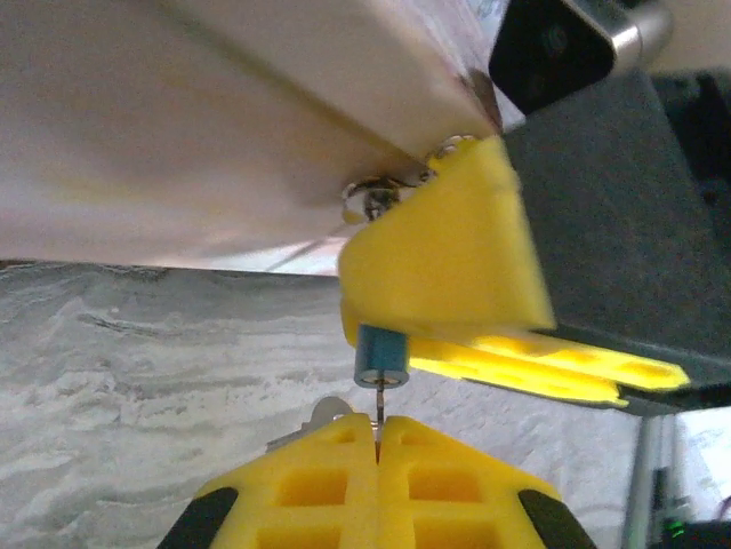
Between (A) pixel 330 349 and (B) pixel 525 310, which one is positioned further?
(A) pixel 330 349

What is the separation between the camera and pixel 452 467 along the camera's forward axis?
7.1 cm

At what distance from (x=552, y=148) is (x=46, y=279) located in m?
0.117

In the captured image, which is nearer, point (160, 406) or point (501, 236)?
point (501, 236)

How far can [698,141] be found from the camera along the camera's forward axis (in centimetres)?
6.8

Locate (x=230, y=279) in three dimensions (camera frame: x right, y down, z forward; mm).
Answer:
(-45, 2, 152)

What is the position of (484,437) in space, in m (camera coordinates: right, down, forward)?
(0.064, 0.085, 0.233)

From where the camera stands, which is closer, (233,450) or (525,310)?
(525,310)

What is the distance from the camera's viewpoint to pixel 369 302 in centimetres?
8.2

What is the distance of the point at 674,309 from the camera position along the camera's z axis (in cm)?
6.5

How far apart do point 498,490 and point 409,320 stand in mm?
29

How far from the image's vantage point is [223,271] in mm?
151

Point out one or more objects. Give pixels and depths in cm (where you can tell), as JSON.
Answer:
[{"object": "silvery key ring", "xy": [326, 410]}, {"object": "padlock", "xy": [379, 356], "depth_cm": 8.7}]

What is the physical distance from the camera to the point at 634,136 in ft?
0.209

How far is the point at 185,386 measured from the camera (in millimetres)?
126

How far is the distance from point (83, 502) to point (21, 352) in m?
0.036

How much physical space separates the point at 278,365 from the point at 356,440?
0.079 meters

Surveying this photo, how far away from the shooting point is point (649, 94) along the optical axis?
0.063 m
